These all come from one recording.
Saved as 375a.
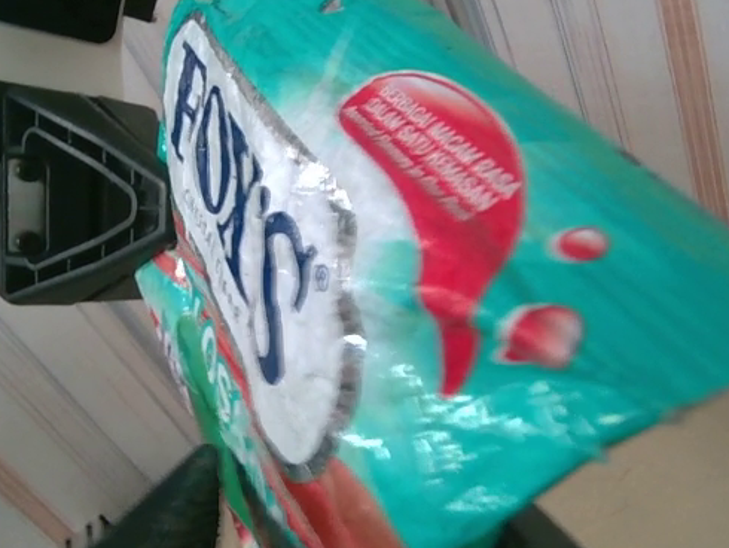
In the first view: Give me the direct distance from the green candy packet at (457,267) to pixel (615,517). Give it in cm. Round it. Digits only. 47
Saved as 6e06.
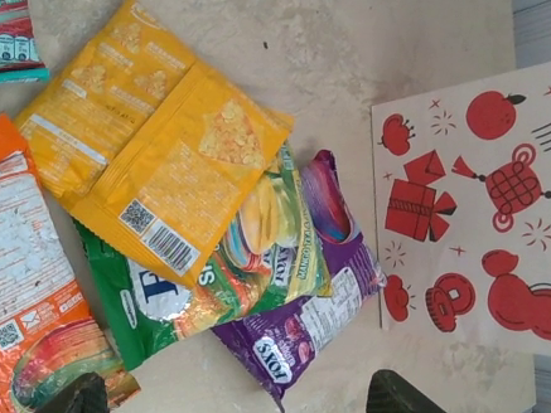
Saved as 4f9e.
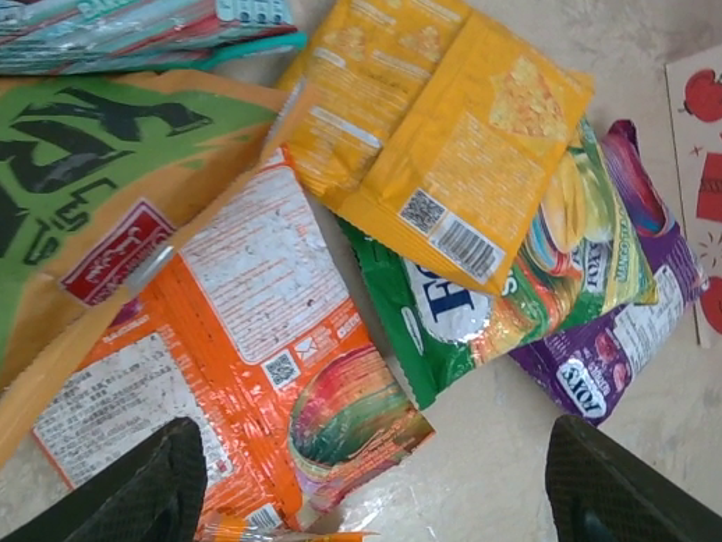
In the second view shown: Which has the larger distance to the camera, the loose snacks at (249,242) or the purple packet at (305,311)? purple packet
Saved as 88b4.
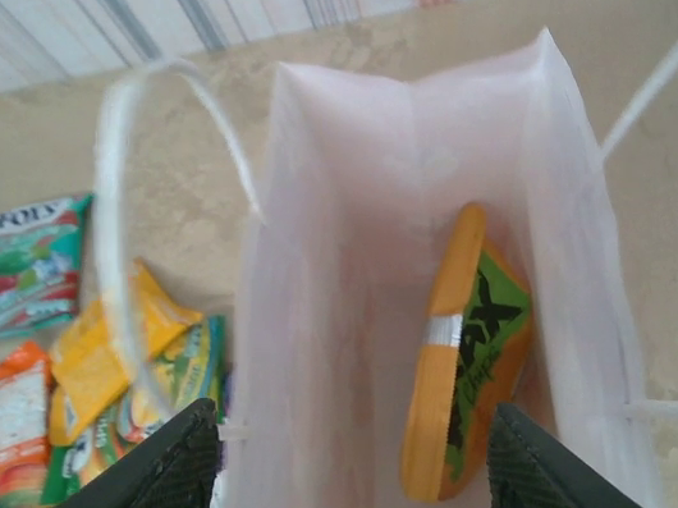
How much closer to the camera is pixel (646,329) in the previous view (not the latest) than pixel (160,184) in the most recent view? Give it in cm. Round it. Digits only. 24
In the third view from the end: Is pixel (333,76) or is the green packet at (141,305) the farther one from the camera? pixel (333,76)
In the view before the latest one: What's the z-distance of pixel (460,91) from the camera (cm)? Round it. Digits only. 24
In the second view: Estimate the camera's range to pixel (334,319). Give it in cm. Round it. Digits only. 38
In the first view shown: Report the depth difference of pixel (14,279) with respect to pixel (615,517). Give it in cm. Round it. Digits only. -28
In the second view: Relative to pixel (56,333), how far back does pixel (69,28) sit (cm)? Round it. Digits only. 4
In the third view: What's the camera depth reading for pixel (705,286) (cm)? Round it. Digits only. 36
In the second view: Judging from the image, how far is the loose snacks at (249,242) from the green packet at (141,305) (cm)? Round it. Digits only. 8
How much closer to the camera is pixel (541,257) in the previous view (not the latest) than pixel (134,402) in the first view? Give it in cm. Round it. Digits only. 46
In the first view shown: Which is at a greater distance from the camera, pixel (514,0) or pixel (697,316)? pixel (514,0)
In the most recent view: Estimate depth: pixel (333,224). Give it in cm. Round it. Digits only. 29
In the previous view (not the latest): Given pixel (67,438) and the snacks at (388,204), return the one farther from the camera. snacks at (388,204)
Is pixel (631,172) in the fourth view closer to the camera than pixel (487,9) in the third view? nope
